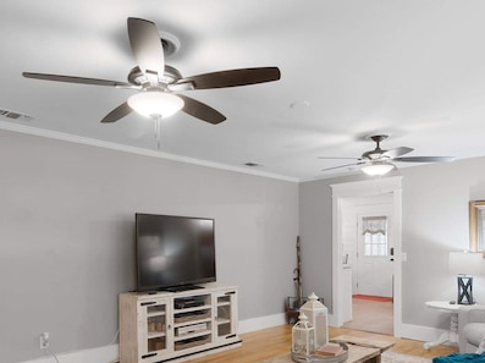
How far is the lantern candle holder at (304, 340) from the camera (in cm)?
287.7
